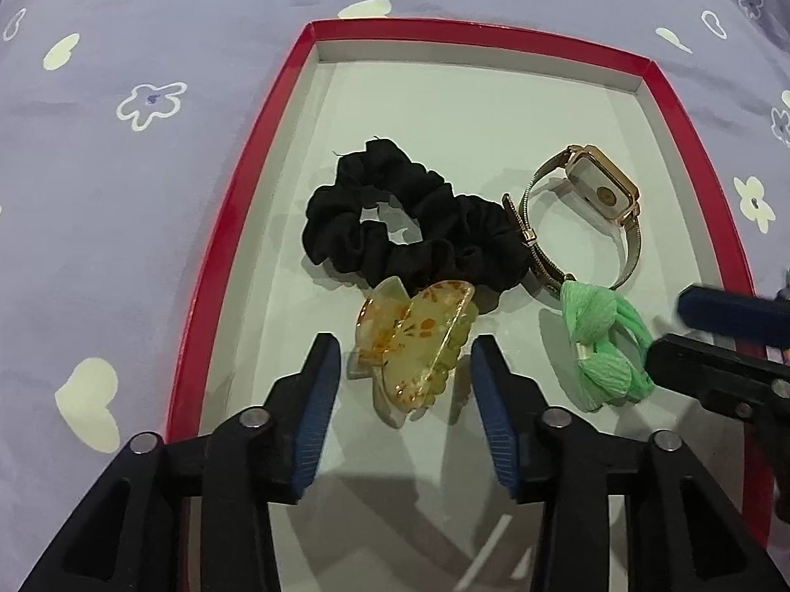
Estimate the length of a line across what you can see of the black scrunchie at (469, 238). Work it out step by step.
Physical span ≈ 7.5 cm
Edges: (325, 186), (502, 290)
Span in the image = √((502 - 325)² + (290 - 186)²) = 205 px
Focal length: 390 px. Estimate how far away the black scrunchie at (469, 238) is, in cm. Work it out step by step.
Depth = focal length × physical span / span in the image = 390 × 7.5 / 205 = 14.3 cm
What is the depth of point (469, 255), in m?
0.13
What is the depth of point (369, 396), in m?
0.12
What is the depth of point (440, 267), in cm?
12.3
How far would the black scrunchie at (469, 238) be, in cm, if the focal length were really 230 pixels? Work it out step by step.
Depth = focal length × physical span / span in the image = 230 × 7.5 / 205 = 8.4 cm
